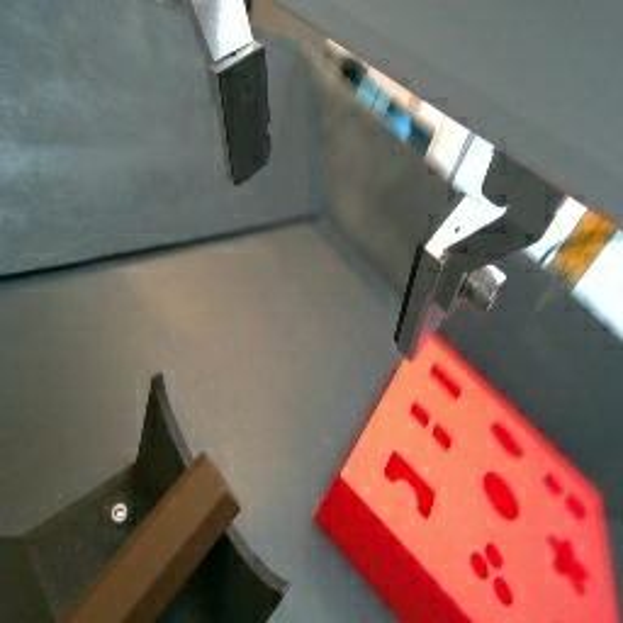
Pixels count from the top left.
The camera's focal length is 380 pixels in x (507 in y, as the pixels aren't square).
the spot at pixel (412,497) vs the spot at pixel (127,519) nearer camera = spot at pixel (127,519)
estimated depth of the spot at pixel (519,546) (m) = 0.312
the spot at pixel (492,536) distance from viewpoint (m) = 0.305
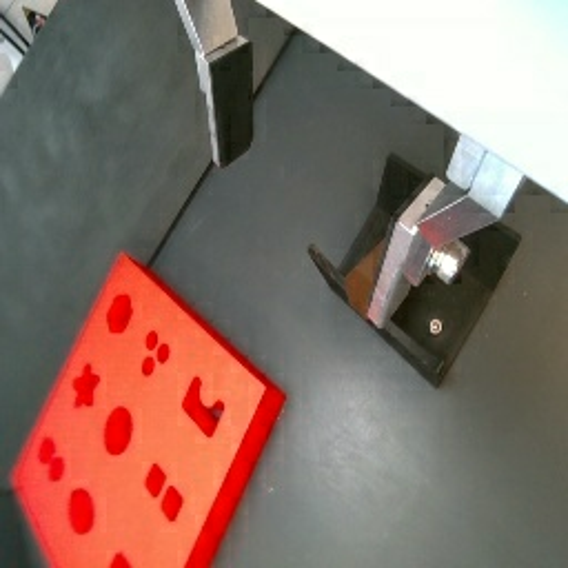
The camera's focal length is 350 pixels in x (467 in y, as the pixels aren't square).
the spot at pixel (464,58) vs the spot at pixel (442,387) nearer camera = spot at pixel (464,58)
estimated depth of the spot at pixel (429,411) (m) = 0.289
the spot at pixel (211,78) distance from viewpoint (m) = 0.136
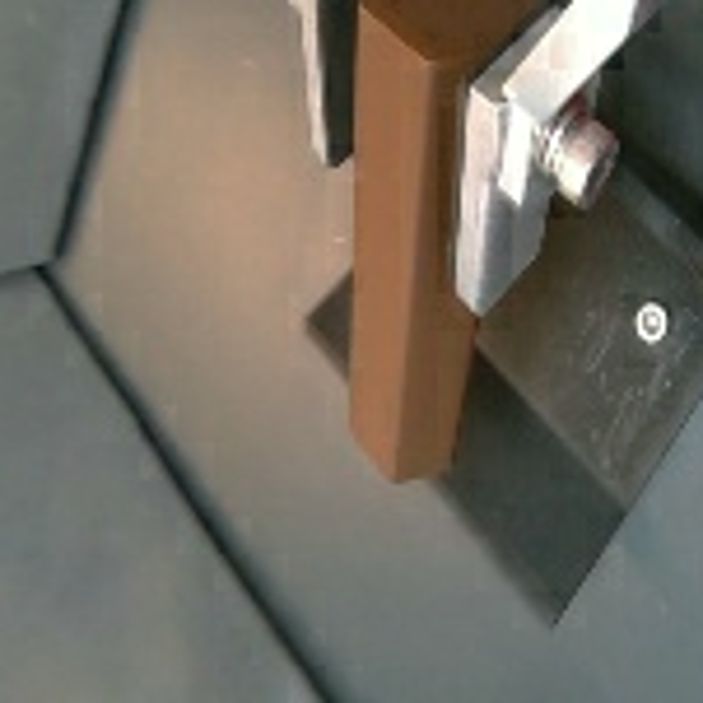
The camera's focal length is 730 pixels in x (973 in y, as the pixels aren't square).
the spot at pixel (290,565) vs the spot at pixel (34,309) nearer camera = spot at pixel (290,565)
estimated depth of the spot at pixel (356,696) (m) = 0.333
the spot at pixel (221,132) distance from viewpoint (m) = 0.337
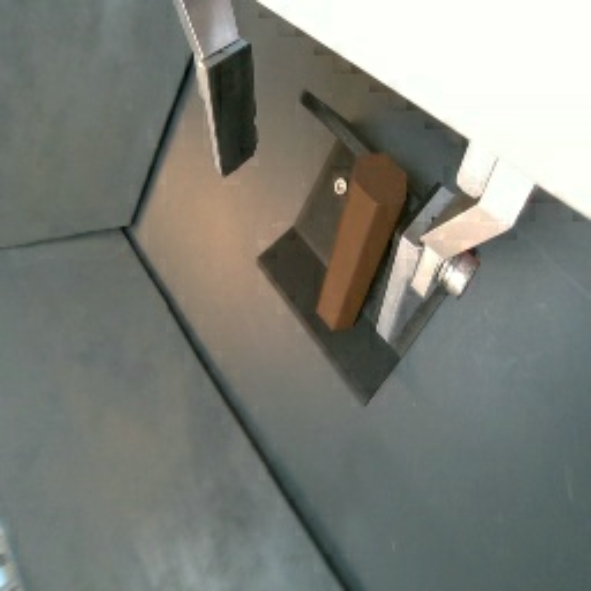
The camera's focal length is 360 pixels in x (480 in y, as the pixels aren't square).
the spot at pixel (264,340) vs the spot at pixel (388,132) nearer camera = spot at pixel (388,132)
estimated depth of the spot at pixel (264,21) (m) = 0.313
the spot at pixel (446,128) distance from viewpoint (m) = 0.247
